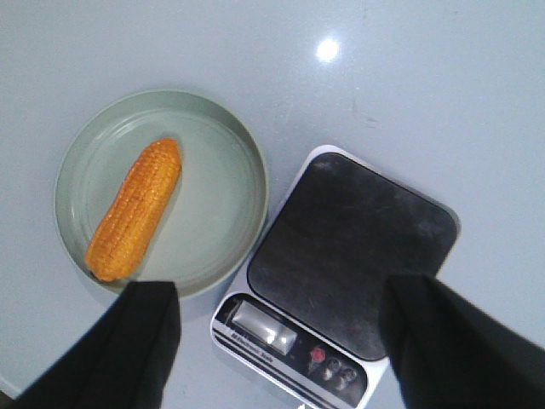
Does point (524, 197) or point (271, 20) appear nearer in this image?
point (524, 197)

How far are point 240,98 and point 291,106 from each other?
0.169ft

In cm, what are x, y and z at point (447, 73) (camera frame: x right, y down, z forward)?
(17.2, -11.7, 40.8)

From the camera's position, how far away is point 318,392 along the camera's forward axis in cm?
34.9

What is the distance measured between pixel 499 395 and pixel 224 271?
30.7 cm

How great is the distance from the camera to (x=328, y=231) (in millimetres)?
353

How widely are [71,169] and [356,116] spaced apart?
0.274 meters

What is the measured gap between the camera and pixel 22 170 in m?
0.421

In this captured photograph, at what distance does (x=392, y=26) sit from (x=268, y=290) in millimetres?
284

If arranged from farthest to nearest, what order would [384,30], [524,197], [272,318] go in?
[384,30], [524,197], [272,318]

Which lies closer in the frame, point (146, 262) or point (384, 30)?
point (146, 262)

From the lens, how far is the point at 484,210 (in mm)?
385

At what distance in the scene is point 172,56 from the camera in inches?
16.86

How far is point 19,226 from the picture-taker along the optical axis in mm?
412

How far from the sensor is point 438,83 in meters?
0.407

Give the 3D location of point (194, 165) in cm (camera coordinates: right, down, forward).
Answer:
(-7.2, -2.8, 40.1)

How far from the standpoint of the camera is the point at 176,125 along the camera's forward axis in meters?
0.405

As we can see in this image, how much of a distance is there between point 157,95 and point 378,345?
29.2cm

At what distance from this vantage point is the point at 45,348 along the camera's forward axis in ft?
1.288

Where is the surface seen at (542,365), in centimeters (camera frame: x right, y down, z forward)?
(4.7, 2.9, 7.3)

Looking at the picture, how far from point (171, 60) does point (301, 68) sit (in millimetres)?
132

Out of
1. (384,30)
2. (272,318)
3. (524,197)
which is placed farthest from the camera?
(384,30)

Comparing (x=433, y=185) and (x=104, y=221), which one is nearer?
(x=104, y=221)
